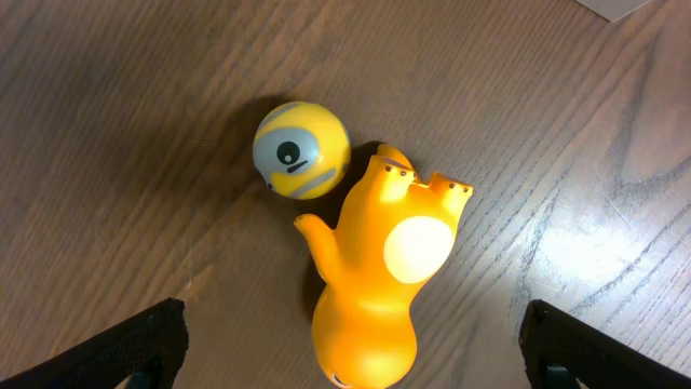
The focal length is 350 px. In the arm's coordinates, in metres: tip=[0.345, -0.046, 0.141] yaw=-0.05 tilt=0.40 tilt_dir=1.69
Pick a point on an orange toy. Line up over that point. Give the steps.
Orange toy: at (384, 250)
Spot straight below the gripper: (358, 249)
Error right in the picture ≈ 0.014 m
Error up in the picture ≈ 0.001 m
Picture right, in the arm's axes = (cos(yaw), sin(yaw)) = (cos(-0.05), sin(-0.05)) = (0.999, -0.050)
Picture up, in the arm's axes = (-sin(yaw), cos(yaw)) = (0.050, 0.999)
Move = error right · picture right + error up · picture up = 0.014 · (0.999, -0.050) + 0.001 · (0.050, 0.999) = (0.014, 0.000) m
New position = tip + move = (0.345, -0.046) + (0.014, 0.000) = (0.359, -0.046) m
Distance to move = √(0.014² + 0.000²) = 0.014 m
Lined up to begin with (within 0.02 m)? 0.014 < 0.02, so yes
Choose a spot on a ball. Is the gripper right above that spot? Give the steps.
Ball: at (300, 149)
Spot straight below the gripper: (358, 249)
Error right in the picture ≈ -0.032 m
Error up in the picture ≈ 0.052 m
Picture right, in the arm's axes = (cos(yaw), sin(yaw)) = (cos(-0.05), sin(-0.05)) = (0.999, -0.050)
Picture up, in the arm's axes = (-sin(yaw), cos(yaw)) = (0.050, 0.999)
Move = error right · picture right + error up · picture up = -0.032 · (0.999, -0.050) + 0.052 · (0.050, 0.999) = (-0.029, 0.054) m
New position = tip + move = (0.345, -0.046) + (-0.029, 0.054) = (0.316, 0.008) m
Distance to move = √((-0.029)² + 0.054²) = 0.061 m
Lined up (within 0.02 m)? 0.061 ≥ 0.02, so no
